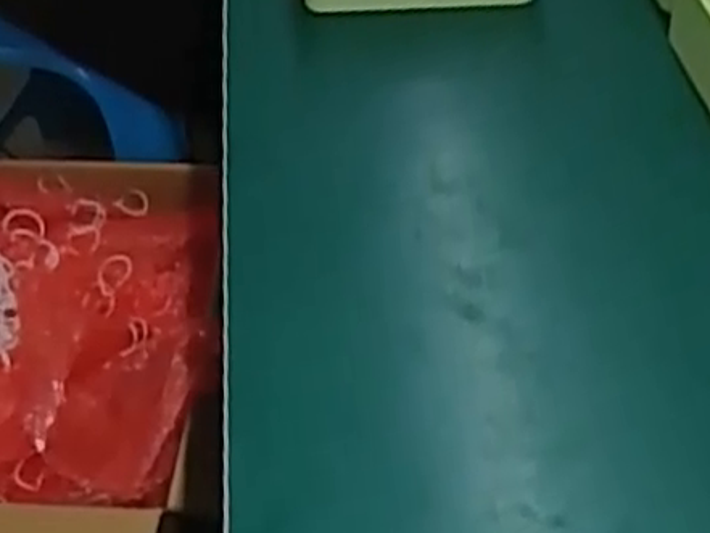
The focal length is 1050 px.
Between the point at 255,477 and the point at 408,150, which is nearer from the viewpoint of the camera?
the point at 255,477

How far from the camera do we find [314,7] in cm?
62.8

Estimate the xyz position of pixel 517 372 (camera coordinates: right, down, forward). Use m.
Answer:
(0.070, 0.046, 0.451)

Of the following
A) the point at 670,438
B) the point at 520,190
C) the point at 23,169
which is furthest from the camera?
the point at 23,169

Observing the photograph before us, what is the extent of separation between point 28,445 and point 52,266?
8.67 inches

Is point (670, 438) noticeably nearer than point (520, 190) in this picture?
Yes

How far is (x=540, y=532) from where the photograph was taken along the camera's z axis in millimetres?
399

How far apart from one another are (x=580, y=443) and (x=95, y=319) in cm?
63.0

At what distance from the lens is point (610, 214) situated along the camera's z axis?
52.2 centimetres

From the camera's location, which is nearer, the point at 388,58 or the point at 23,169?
the point at 388,58

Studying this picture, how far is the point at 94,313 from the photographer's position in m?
0.96

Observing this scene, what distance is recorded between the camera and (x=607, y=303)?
478 mm

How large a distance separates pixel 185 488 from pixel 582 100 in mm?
480

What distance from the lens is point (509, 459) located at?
42.0 cm

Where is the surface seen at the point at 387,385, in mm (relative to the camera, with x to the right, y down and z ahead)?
(14, 51, 446)

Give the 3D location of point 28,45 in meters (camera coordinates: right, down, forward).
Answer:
(-0.370, -0.249, 1.210)

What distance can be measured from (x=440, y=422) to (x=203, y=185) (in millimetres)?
716

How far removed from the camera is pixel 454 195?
553mm

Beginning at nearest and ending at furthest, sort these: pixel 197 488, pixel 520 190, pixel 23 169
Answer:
1. pixel 520 190
2. pixel 197 488
3. pixel 23 169

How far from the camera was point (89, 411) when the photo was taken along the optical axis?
931 millimetres

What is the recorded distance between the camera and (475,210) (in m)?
0.53

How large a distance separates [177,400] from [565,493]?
1.782 feet

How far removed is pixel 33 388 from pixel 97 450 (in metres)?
0.09
